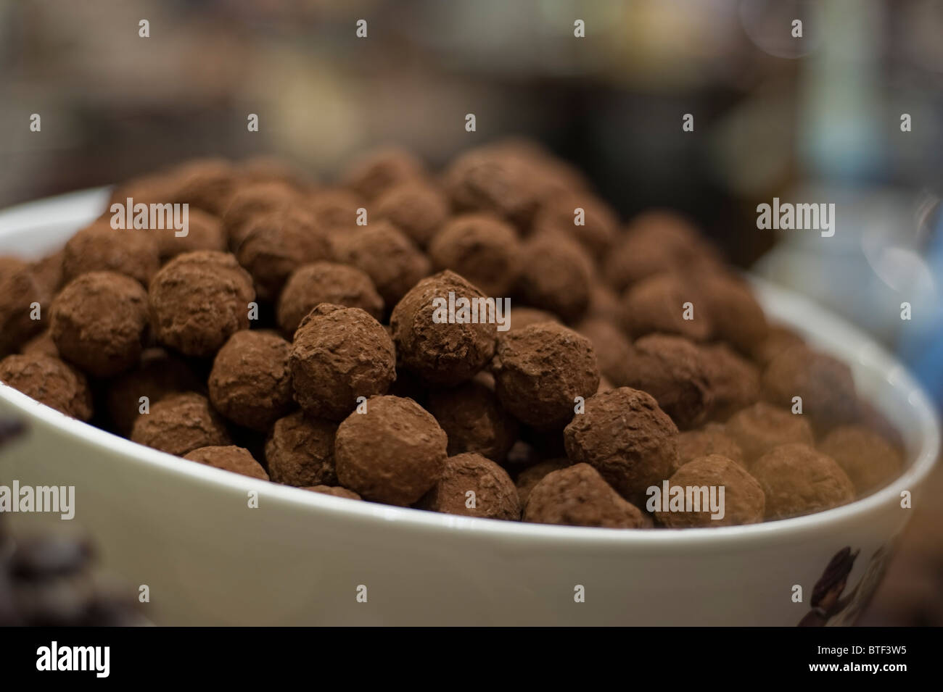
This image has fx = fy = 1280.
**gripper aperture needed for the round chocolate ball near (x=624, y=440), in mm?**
roughly 27 millimeters

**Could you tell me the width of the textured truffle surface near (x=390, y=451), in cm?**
roughly 2.7 centimeters

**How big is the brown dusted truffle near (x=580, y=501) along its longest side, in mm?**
roughly 27 millimeters

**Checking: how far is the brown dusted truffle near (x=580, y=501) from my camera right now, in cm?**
roughly 30.7 centimeters

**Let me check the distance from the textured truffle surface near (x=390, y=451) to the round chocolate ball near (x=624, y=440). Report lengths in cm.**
roughly 6.0 centimeters

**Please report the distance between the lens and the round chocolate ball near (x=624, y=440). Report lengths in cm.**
roughly 32.5 centimeters

